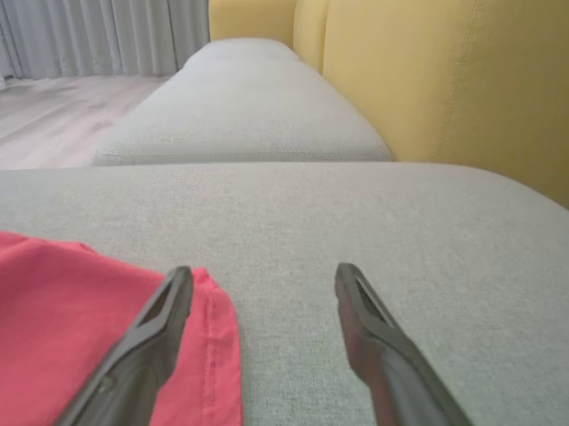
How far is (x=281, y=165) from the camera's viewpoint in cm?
44.3

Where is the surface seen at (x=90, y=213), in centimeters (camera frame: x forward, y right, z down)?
(30.6, -17.2, 0.0)

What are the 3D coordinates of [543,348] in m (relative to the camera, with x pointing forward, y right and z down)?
(0.209, 0.151, 0.079)

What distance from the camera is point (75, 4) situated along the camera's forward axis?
10.456ft

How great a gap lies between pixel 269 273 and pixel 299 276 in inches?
0.84

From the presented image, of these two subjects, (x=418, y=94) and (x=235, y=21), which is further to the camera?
(x=235, y=21)

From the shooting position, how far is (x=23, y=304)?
0.496 ft

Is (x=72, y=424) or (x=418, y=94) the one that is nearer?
(x=72, y=424)

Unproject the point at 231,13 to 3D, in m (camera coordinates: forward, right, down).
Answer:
(2.568, -0.370, -1.373)

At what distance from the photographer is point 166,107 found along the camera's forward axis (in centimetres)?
76.1

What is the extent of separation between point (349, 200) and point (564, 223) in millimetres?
204

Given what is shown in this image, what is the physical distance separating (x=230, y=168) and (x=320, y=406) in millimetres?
311

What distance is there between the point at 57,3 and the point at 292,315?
405.7 cm

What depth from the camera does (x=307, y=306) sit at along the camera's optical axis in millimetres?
224

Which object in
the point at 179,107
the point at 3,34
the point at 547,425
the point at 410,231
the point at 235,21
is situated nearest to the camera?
the point at 547,425

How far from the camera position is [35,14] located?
3.171 m

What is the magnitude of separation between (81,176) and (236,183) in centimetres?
17.6

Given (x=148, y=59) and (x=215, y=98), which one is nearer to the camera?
(x=215, y=98)

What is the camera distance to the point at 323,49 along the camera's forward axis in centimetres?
160.4

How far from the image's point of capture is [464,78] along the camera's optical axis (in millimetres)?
556

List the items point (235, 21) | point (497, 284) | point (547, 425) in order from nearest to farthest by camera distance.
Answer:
point (547, 425), point (497, 284), point (235, 21)

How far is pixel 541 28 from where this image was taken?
513mm

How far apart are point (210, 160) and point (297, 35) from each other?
2.009m
